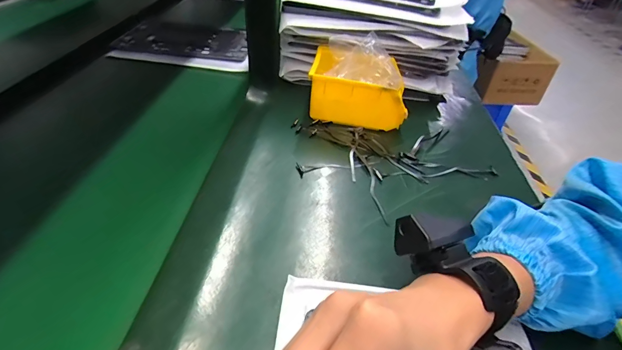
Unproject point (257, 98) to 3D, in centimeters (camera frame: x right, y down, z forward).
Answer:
(-7.9, -11.4, 51.0)

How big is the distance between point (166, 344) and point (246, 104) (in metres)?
0.338

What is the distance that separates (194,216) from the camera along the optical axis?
340mm

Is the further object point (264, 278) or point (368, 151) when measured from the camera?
point (368, 151)

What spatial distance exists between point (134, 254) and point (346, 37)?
0.384 meters

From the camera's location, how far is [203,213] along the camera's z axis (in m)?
0.341

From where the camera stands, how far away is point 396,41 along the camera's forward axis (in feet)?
1.658

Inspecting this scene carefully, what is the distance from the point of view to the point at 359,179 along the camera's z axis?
1.325 feet

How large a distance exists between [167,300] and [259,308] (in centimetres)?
7.3

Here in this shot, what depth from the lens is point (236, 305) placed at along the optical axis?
10.73 inches

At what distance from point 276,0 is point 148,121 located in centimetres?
25.1

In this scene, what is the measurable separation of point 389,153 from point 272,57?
0.227 m

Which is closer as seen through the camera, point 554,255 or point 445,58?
point 554,255

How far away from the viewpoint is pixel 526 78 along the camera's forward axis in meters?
1.438

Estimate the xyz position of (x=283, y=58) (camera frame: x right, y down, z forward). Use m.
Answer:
(-0.043, -0.183, 0.537)

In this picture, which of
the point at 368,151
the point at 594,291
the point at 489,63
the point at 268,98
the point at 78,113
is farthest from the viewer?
the point at 489,63

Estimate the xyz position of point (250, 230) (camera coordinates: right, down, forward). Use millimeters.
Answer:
(-58, 53, 327)

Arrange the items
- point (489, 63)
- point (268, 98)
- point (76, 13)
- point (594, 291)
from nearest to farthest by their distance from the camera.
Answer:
point (594, 291)
point (268, 98)
point (76, 13)
point (489, 63)

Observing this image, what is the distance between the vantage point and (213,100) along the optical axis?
20.15 inches

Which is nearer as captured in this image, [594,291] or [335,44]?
[594,291]

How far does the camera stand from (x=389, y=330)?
0.546 feet

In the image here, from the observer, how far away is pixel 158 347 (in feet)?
0.798

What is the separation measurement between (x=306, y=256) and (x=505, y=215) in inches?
6.86
